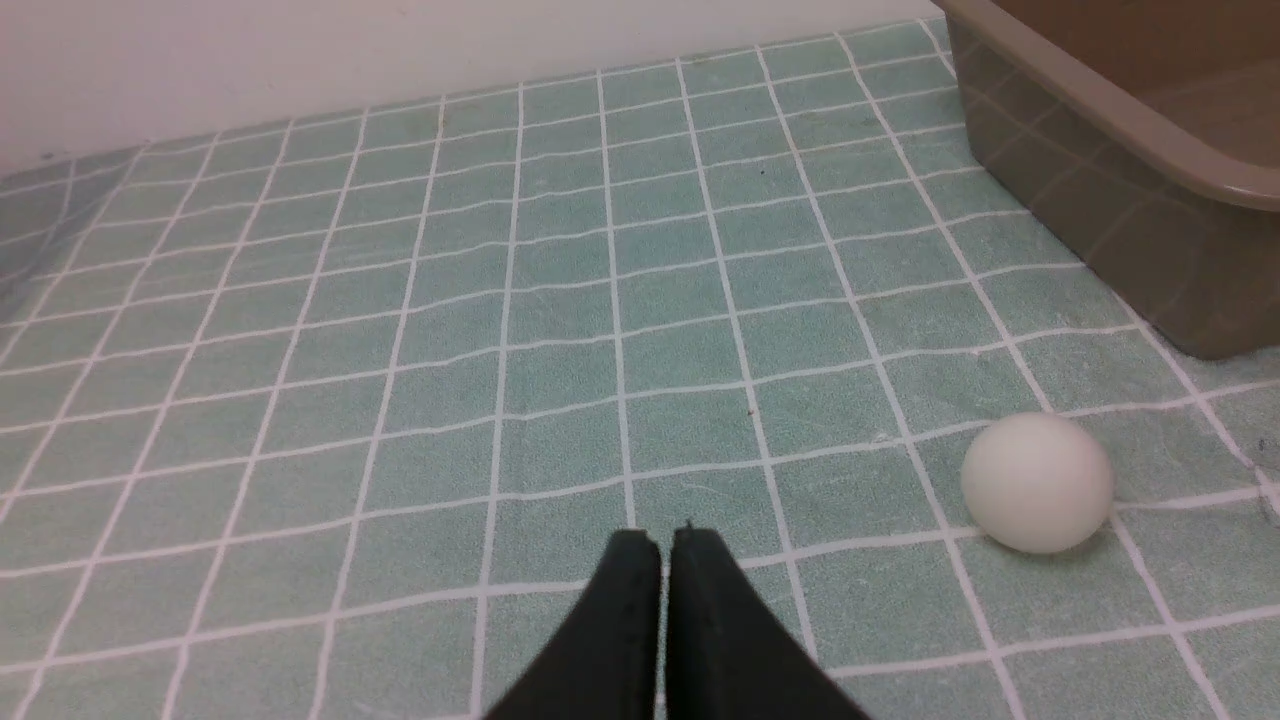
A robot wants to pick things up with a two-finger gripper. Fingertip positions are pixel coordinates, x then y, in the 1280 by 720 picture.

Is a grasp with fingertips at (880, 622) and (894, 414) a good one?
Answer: No

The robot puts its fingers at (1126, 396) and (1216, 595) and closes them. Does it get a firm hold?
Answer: No

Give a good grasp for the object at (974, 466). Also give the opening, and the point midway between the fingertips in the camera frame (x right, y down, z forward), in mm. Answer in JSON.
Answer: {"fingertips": [[923, 480], [1147, 536]], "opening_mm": 62, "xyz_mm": [114, 40, 268]}

